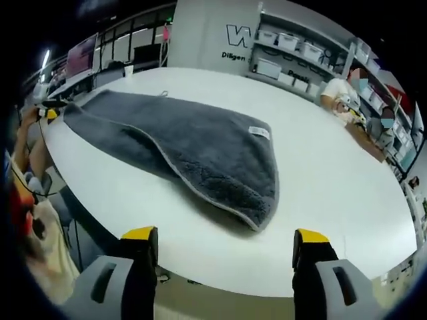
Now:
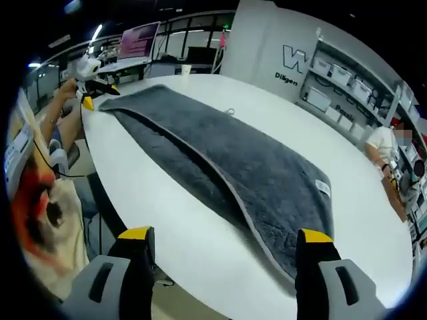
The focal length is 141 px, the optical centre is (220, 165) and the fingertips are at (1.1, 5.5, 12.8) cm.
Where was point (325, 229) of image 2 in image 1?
[262, 166]
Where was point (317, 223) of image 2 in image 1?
[251, 162]
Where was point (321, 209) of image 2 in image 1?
[255, 148]
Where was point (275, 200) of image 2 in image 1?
[197, 148]
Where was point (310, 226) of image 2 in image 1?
[241, 165]
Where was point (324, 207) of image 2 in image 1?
[259, 147]
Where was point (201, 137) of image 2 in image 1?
[135, 119]
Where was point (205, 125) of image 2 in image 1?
[139, 110]
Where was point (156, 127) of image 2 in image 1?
[102, 122]
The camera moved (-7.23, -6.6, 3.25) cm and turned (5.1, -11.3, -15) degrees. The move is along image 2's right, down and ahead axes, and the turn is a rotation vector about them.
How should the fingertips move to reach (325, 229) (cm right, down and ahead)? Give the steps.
Same point in image 1: (262, 166)
Lens distortion: too large to triangulate
Depth by eye ≈ 17.4 cm
Right of the camera ≈ 18.0 cm
Down from the camera ≈ 11.0 cm
From the fingertips = (right, down, depth) − fingertips = (18.0, 11.0, 17.4) − (1.1, 5.5, 12.8) = (16.9, 5.5, 4.6) cm
Is that point where the fingertips would close? no
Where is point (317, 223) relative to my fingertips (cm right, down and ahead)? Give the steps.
Same point in image 1: (251, 162)
Lens distortion: too large to triangulate
Depth by eye ≈ 18.2 cm
Right of the camera ≈ 16.4 cm
Down from the camera ≈ 9.8 cm
From the fingertips = (right, down, depth) − fingertips = (16.4, 9.8, 18.2) − (1.1, 5.5, 12.8) = (15.3, 4.3, 5.4) cm
Is that point where the fingertips would close? no
